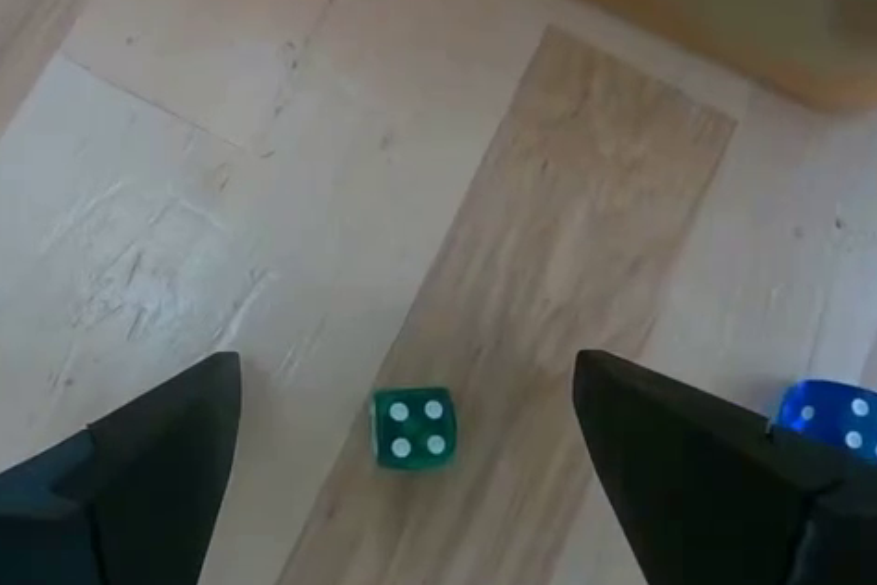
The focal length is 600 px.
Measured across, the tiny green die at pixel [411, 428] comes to 0.6 inches.
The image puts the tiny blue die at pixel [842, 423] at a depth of 4.2 inches.
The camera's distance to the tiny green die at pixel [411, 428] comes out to 4.0 inches.
